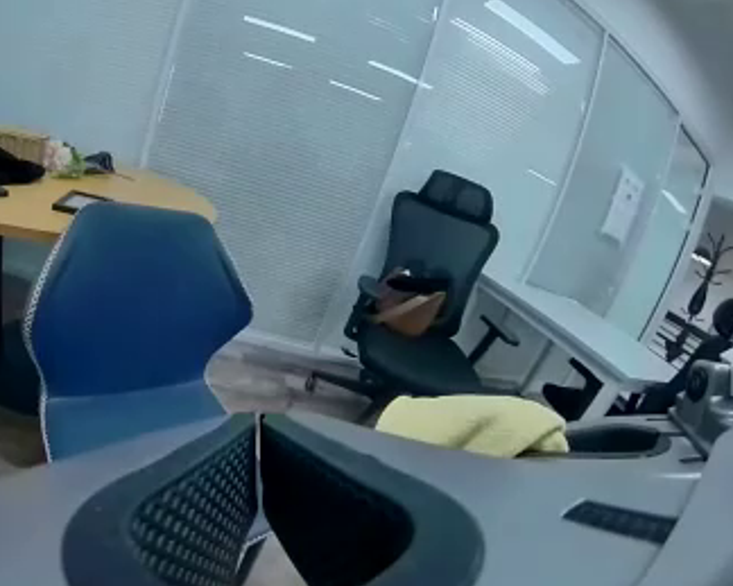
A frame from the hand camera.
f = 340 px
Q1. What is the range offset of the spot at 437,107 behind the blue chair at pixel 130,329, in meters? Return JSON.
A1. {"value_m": 0.96}

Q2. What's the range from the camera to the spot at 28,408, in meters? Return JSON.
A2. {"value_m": 0.71}

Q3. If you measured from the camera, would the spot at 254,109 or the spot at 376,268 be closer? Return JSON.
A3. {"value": "spot at 254,109"}

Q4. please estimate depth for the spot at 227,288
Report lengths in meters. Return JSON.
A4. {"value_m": 0.68}

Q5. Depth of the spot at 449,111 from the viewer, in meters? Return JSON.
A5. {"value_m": 1.53}

